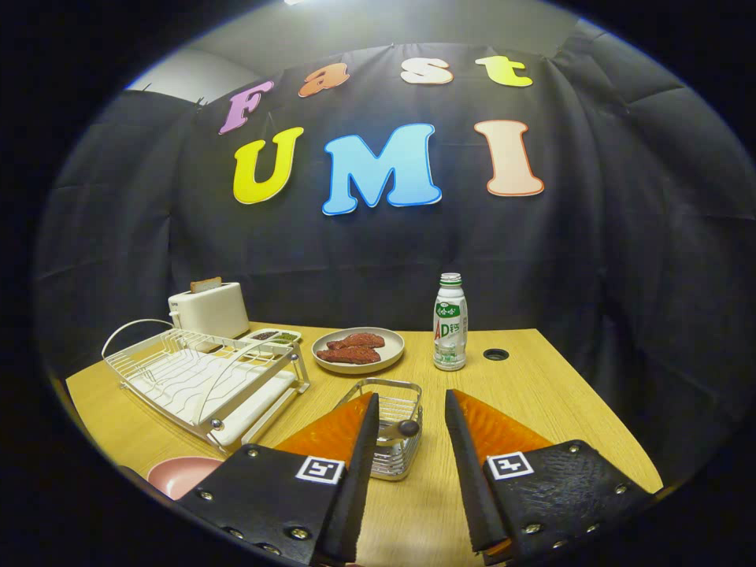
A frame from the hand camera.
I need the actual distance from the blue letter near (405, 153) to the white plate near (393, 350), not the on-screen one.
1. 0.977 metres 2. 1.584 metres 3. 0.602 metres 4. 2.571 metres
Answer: 3
